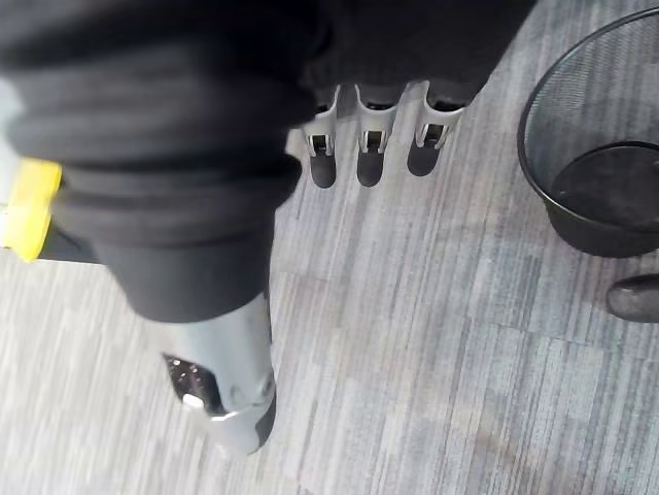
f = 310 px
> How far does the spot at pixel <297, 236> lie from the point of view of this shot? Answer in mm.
835
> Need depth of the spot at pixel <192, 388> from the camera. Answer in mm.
60
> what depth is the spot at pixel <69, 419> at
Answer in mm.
1240
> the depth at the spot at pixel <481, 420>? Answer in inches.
20.6
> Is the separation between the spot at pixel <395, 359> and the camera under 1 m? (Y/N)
Y
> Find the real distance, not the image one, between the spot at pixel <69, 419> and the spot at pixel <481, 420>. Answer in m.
1.521
